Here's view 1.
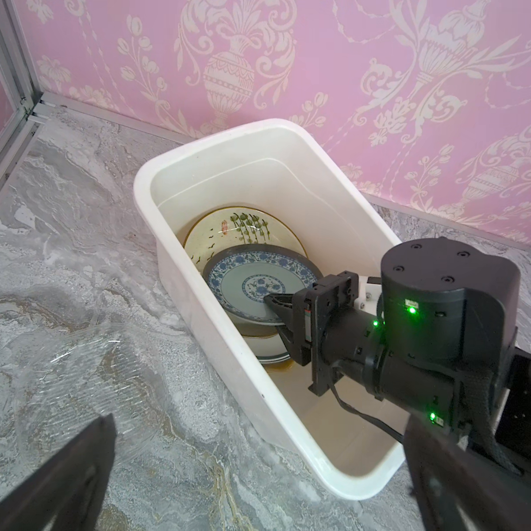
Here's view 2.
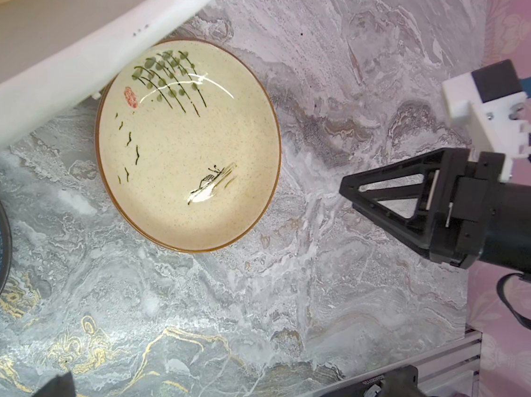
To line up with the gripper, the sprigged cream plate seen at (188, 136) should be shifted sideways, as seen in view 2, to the right.
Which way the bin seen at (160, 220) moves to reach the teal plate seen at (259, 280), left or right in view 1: right.
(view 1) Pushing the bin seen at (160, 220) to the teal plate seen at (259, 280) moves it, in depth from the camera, farther
